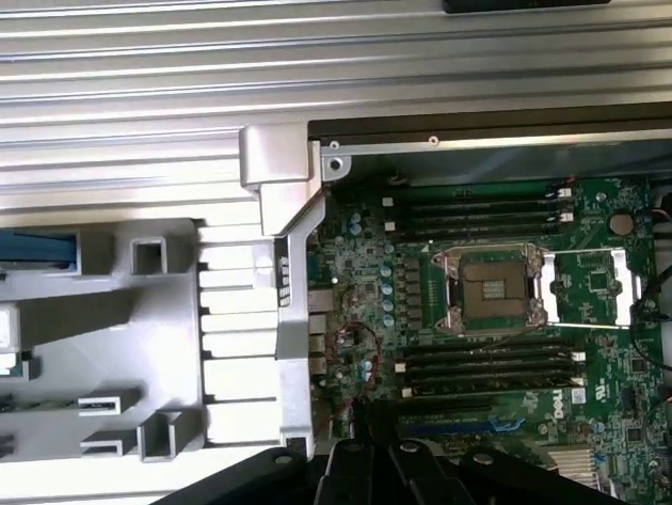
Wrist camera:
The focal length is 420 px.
Taking depth into account, pixel (557, 393) and pixel (498, 36) are 0.325 meters apart.
Taking depth into account, pixel (321, 146) and pixel (559, 314) are 0.272 meters apart.
Taking depth into account, pixel (421, 467) and pixel (75, 200) are 0.391 meters apart.
The distance between the camera and pixel (75, 200) comes out to 0.376 meters.
The distance between the lens and pixel (421, 467) is 0.094 meters.
